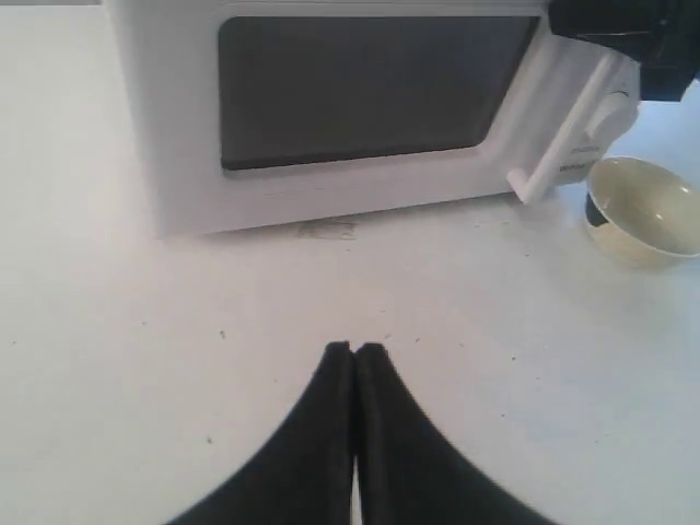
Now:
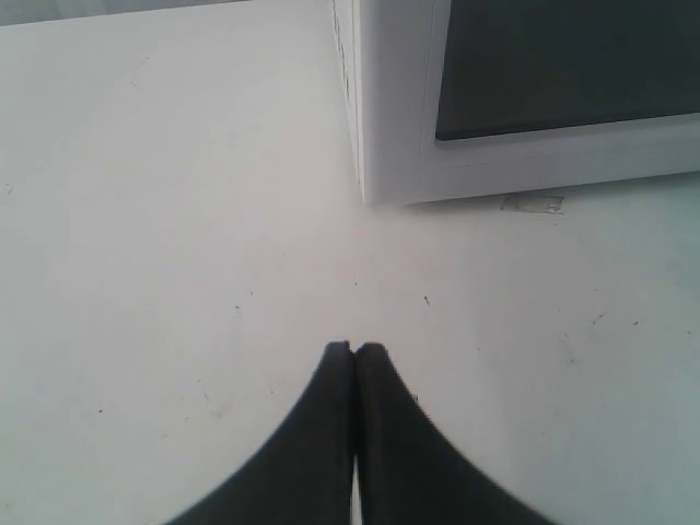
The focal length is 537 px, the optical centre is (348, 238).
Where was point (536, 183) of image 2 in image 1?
[328, 211]
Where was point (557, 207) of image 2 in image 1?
[350, 233]
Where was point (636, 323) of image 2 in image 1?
[415, 339]
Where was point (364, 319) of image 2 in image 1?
[151, 362]
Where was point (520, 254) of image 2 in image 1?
[315, 280]
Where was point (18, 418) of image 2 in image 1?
out of view
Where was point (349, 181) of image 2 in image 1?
[139, 210]
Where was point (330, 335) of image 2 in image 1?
[110, 383]
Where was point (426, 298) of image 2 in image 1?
[220, 332]
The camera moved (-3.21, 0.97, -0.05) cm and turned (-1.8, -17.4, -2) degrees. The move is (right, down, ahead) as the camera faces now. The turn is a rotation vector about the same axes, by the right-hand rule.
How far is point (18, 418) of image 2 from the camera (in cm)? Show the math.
In image 1: out of view, so can't triangulate
Depth ≈ 36.0 cm
